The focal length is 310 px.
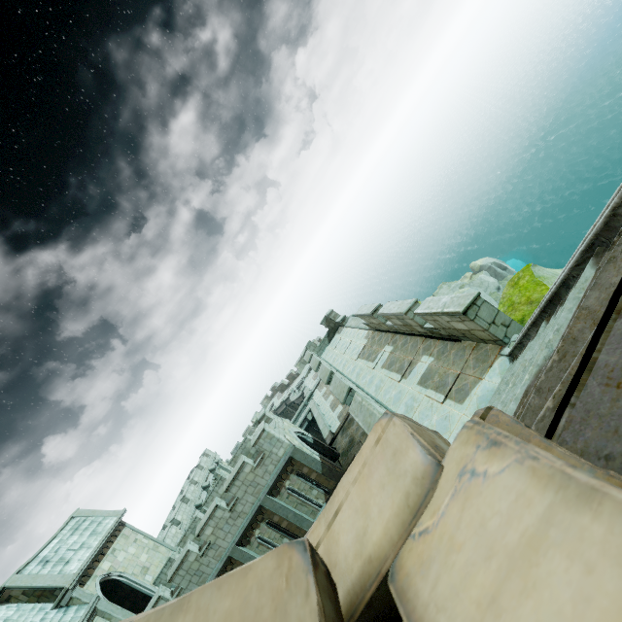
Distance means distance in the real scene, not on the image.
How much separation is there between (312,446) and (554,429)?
73.9 feet

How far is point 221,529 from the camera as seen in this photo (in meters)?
17.5

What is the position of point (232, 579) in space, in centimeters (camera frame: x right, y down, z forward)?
(-17, 57, 66)

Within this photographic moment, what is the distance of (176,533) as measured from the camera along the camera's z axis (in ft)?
82.4

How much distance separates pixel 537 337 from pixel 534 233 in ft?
203

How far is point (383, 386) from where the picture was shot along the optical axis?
11.2 metres

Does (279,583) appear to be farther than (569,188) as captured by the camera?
No

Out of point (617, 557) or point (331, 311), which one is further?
point (331, 311)

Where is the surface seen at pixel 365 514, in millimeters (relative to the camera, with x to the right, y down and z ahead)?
(133, 493, 753)

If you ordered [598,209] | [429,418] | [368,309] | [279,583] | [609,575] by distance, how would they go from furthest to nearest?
1. [598,209]
2. [368,309]
3. [429,418]
4. [279,583]
5. [609,575]

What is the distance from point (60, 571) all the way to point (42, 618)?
195 centimetres

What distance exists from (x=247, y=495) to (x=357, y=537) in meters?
20.1

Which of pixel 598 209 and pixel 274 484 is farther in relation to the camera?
pixel 598 209

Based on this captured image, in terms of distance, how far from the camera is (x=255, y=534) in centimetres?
1802

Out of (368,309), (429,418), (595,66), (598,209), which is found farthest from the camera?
(595,66)

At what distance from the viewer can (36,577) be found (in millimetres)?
17031

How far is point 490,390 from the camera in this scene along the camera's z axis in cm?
670

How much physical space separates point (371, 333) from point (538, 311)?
37.6 ft

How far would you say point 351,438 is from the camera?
858 inches

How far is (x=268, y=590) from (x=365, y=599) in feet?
0.63

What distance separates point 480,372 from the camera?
23.9 feet

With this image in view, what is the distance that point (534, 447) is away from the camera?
0.49 meters

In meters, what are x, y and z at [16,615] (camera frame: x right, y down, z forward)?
(-15.22, 15.72, 16.05)
